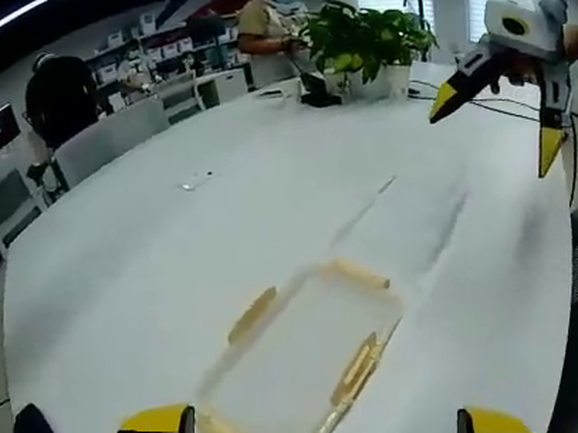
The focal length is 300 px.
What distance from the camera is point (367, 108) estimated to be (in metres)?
0.77

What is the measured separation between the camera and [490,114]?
67.9 centimetres

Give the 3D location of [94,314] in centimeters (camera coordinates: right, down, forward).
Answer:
(-25.8, 11.1, 31.7)

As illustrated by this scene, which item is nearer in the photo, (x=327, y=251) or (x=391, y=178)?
(x=327, y=251)

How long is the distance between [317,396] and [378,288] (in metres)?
0.12

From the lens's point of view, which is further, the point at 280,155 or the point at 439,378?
the point at 280,155

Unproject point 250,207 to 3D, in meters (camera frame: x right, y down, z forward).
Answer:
(-0.055, -0.013, 0.432)

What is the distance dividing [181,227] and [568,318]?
0.50 metres

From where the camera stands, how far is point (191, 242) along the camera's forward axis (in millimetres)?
393

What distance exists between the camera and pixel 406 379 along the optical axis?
0.19 meters

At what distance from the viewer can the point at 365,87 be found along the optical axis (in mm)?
824

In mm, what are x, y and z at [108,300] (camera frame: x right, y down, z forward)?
(-240, 96, 333)

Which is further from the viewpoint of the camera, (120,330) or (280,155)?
(280,155)

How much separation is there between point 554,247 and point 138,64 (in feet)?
19.11

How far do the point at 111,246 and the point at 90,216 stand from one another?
21.4 cm

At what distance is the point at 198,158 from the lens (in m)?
0.67

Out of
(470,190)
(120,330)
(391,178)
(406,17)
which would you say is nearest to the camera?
(120,330)

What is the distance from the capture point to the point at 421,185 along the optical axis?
406 millimetres

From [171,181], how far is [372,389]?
0.55 m

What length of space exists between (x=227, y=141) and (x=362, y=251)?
0.52 metres

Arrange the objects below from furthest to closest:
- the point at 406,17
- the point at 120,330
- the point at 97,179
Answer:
1. the point at 97,179
2. the point at 406,17
3. the point at 120,330

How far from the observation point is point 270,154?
1.927ft

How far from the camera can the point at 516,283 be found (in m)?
0.23
